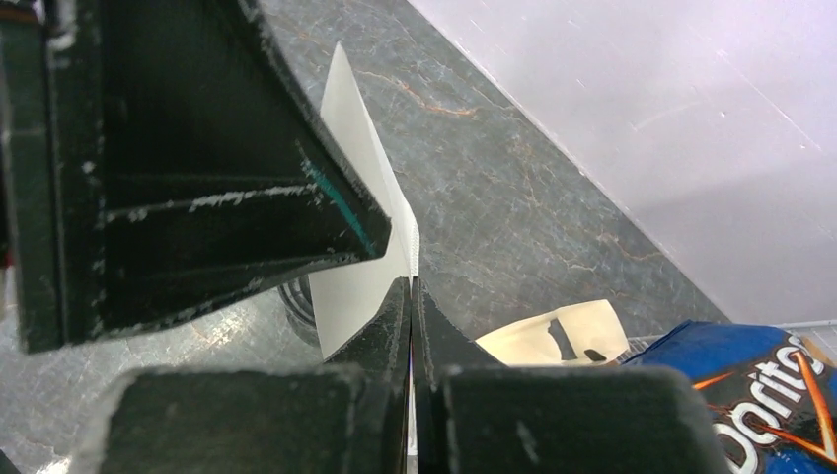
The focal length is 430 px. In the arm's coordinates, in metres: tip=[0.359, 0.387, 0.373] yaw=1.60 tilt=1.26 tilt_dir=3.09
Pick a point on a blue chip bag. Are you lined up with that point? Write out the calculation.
Blue chip bag: at (765, 385)
Spot straight below the gripper: (339, 365)
Error right in the picture ≈ 0.268 m
Error up in the picture ≈ -0.031 m
Picture right, in the arm's axes = (cos(yaw), sin(yaw)) = (cos(1.60), sin(1.60)) = (-0.029, 1.000)
Picture up, in the arm's axes = (-sin(yaw), cos(yaw)) = (-1.000, -0.029)
Move = error right × picture right + error up × picture up = 0.268 × (-0.029, 1.000) + (-0.031) × (-1.000, -0.029) = (0.023, 0.269) m
Target = tip + move = (0.359, 0.387) + (0.023, 0.269) = (0.382, 0.656) m
Length of the move = √(0.023² + 0.269²) = 0.270 m
Lined up (within 0.02 m)? 0.270 ≥ 0.02, so no
